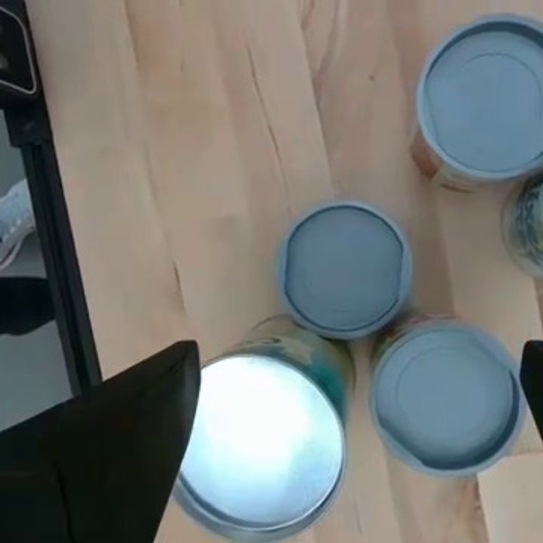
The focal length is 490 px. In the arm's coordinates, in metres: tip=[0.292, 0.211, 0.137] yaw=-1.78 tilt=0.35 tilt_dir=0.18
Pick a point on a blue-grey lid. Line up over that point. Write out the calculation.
Blue-grey lid: pixel (344, 261)
Where the gripper would land: (380, 306)
Gap right in the image: about -0.018 m
Gap up in the image: about 0.021 m
Image right, in the arm's axes = (cos(yaw), sin(yaw)) = (cos(-1.78), sin(-1.78)) = (-0.208, -0.978)
Image up, in the arm's axes = (-sin(yaw), cos(yaw)) = (0.978, -0.208)
Move = gap right * image right + gap up * image up = -0.018 * (-0.208, -0.978) + 0.021 * (0.978, -0.208) = (0.024, 0.013) m
Target = tip + move = (0.292, 0.211) + (0.024, 0.013) = (0.316, 0.224) m
Length of the move = sqrt(0.024^2 + 0.013^2) = 0.027 m
Lined up already (within 0.02 m)? 0.027 >= 0.02, so no
